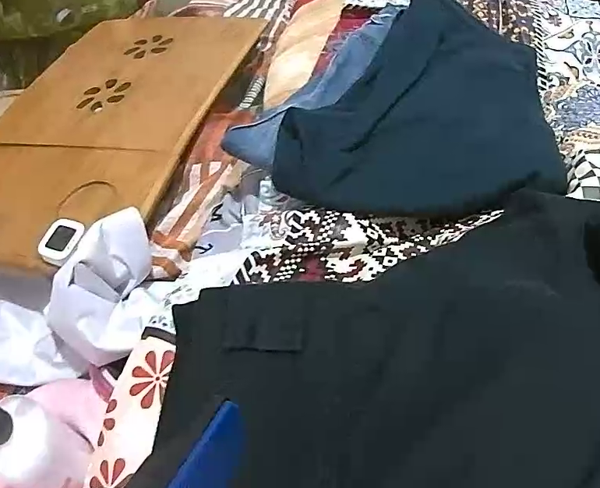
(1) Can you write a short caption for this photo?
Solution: Dark clothes and a wooden board lie on a jumble of patterned fabrics.
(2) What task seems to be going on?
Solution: Someone or something appears to be sorting or folding laundry.
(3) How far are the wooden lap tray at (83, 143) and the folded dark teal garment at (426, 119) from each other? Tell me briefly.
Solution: roughly 38.5 cm
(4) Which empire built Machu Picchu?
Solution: The Inca Empire built Machu Picchu in the 15th century.
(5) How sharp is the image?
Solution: Slightly soft and grainy
